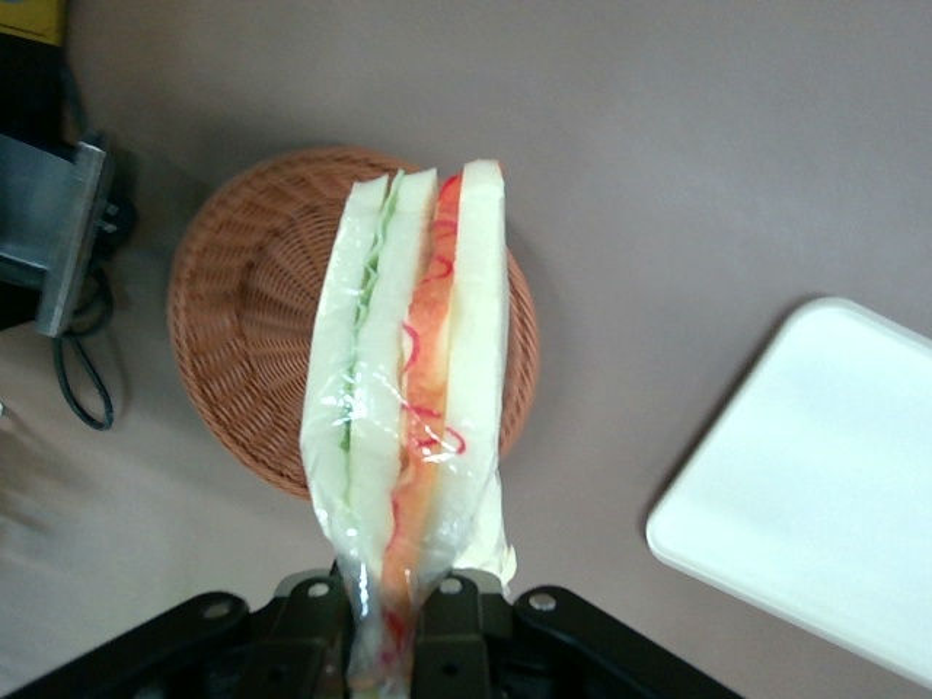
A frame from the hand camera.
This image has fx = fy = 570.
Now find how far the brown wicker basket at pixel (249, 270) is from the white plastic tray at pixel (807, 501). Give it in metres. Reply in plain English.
A straight line from the white plastic tray at pixel (807, 501) to the brown wicker basket at pixel (249, 270) would be 0.514 m long.

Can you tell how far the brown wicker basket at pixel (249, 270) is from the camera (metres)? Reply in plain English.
From the viewpoint of this photo, the brown wicker basket at pixel (249, 270) is 0.469 m away.

